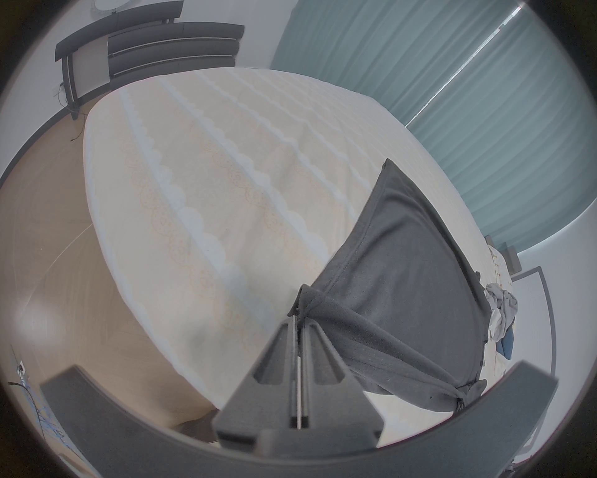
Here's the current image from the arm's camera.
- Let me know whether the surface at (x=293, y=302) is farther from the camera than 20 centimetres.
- No
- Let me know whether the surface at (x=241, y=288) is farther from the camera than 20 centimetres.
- No
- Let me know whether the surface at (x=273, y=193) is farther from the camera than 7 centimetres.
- Yes
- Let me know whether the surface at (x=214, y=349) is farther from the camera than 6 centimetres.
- Yes
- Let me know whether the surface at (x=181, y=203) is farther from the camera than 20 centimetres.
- No
